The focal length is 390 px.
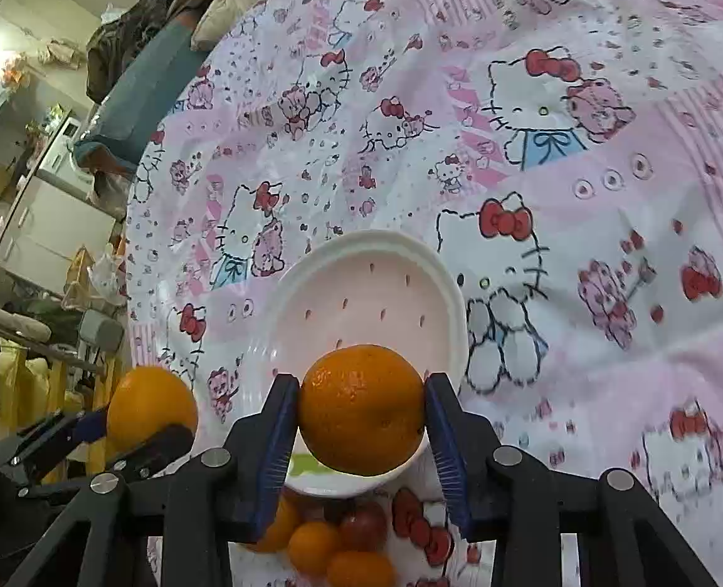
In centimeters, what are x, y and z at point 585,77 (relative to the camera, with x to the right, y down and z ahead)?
(17.6, -16.8, 23.1)

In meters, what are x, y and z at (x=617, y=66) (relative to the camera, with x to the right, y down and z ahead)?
(0.197, -0.173, 0.210)

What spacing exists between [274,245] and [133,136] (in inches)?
13.81

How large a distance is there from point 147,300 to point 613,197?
0.551 meters

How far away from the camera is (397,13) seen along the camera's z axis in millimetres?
367

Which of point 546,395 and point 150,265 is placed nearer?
point 546,395

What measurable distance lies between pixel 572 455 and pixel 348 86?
0.426 m

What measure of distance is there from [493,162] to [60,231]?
267.2 centimetres

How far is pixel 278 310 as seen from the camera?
33.3 cm

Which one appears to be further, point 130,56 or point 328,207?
point 130,56

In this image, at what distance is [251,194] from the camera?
43.2cm

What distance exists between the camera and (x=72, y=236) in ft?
6.613

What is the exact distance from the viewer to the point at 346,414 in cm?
10.8

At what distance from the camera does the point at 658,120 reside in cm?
17.8

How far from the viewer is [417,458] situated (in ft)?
0.736

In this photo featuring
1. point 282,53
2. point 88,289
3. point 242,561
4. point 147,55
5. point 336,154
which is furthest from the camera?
point 88,289

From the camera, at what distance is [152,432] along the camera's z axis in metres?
0.176

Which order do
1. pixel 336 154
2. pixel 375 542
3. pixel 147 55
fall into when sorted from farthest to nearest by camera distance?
pixel 147 55 → pixel 336 154 → pixel 375 542

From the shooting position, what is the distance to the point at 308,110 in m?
0.428

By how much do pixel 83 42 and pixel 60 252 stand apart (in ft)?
5.842

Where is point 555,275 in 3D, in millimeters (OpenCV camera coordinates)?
(116, -11, 211)

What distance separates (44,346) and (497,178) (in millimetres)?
1566

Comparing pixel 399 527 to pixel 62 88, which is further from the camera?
pixel 62 88
